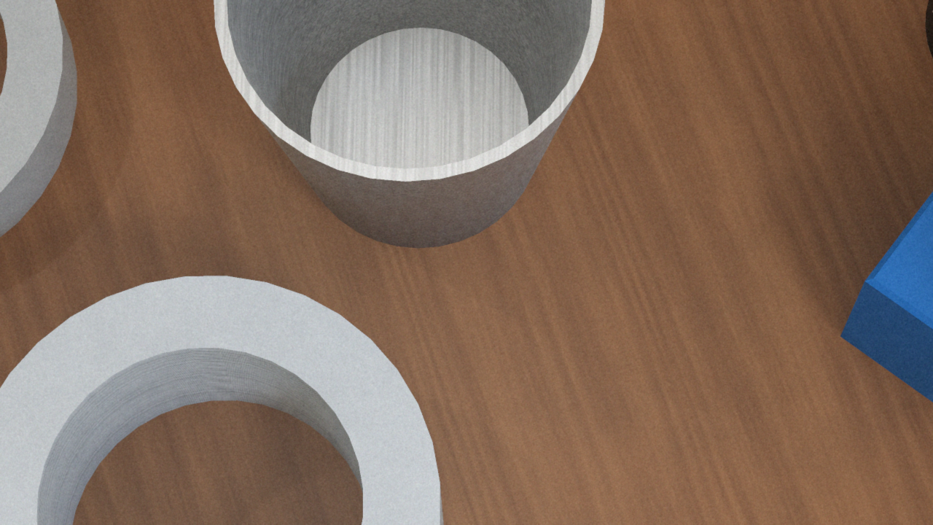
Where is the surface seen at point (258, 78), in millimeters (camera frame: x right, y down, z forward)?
(-50, -44, 620)

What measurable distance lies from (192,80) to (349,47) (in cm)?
4.3

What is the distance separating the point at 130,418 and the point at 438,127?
111 mm

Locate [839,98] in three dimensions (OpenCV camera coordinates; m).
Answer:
(0.098, -0.043, 0.685)

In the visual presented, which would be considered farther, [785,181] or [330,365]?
[785,181]

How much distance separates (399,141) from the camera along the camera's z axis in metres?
0.68

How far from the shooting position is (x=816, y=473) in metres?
0.65

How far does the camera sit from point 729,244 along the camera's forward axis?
0.67 meters

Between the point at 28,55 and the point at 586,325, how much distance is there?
0.16 m

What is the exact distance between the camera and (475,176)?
1.945 ft

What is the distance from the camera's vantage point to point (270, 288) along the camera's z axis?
0.62m

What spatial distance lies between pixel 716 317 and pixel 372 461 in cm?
11.0

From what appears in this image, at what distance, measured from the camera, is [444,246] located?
2.209ft

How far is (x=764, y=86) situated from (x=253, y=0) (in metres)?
0.15

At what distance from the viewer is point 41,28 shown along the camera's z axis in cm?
66.7

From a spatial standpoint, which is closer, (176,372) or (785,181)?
(176,372)

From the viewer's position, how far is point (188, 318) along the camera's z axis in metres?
0.62

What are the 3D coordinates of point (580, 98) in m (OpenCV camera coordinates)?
(0.030, -0.043, 0.686)

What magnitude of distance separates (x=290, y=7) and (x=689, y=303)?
12.7 cm

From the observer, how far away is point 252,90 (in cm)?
59.2
